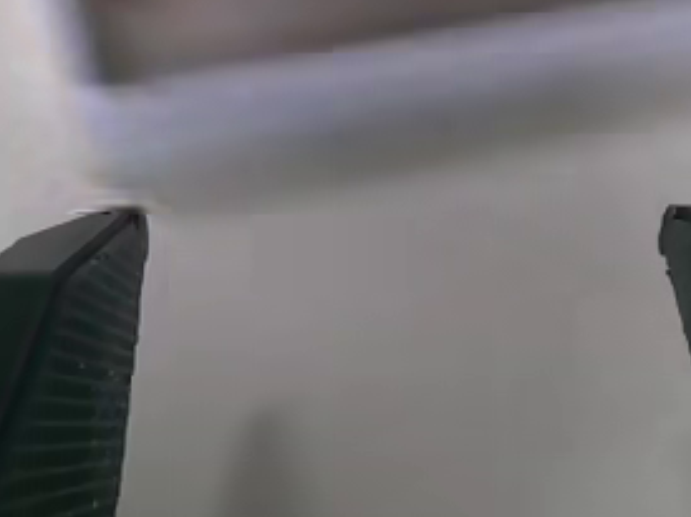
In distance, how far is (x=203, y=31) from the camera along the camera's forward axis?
0.157 m

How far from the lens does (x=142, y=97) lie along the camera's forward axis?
149 mm

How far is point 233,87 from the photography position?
15.2cm

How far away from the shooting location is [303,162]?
5.76 inches

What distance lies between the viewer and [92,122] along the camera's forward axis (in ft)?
0.480

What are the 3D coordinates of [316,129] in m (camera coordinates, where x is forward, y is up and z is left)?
(0.149, 0.019, 0.004)

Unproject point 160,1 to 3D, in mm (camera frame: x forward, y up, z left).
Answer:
(158, 42, 30)

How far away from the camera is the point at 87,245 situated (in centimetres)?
8.3

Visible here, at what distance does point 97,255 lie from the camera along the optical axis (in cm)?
8.3

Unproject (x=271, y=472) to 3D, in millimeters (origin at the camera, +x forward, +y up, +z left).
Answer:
(128, -27, 9)

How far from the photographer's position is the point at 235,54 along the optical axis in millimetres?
155

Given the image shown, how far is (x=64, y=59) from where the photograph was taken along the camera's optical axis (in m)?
0.151
